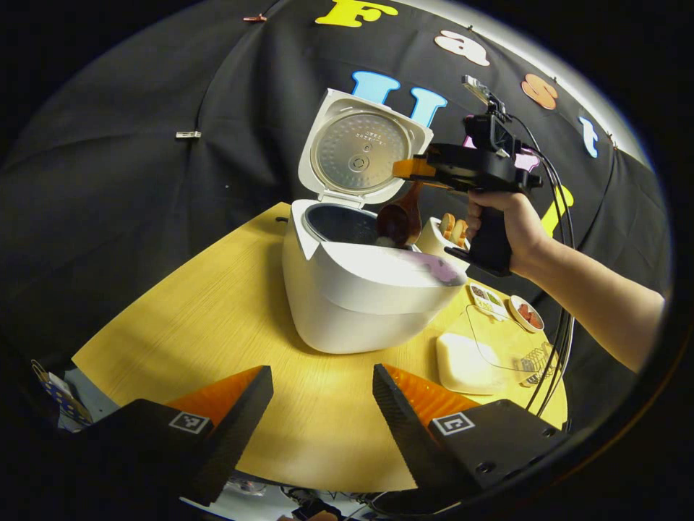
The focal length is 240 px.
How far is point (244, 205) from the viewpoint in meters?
0.791

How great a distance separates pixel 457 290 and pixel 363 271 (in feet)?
0.512

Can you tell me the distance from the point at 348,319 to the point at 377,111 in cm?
40.5

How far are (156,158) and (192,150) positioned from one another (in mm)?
153

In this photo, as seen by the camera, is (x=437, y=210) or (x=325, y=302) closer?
(x=325, y=302)

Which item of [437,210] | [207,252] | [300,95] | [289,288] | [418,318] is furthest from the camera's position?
[437,210]

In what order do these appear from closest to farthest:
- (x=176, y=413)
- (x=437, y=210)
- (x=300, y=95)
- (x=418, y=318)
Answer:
1. (x=176, y=413)
2. (x=418, y=318)
3. (x=300, y=95)
4. (x=437, y=210)

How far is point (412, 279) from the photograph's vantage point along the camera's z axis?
0.257m

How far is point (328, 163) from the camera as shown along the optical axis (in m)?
0.417

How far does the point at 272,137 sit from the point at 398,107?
44.0cm

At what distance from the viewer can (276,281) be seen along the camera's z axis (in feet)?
1.455

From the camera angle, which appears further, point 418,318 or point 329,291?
point 418,318

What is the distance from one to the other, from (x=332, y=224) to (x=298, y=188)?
0.387m

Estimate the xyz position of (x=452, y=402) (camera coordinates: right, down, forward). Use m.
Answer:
(0.057, 0.082, 0.089)

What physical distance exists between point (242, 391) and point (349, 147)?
453 mm

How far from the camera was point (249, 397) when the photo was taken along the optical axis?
9.4cm

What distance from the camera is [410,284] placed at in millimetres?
253

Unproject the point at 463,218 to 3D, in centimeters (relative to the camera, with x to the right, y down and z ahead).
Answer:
(44.0, -17.5, 77.5)

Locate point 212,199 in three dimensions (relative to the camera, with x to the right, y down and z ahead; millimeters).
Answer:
(-496, -267, 734)

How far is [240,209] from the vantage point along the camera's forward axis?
0.799 meters

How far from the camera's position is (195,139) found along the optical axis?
57.9 cm

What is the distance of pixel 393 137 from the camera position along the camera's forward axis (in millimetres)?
398

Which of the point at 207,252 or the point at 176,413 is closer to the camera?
the point at 176,413
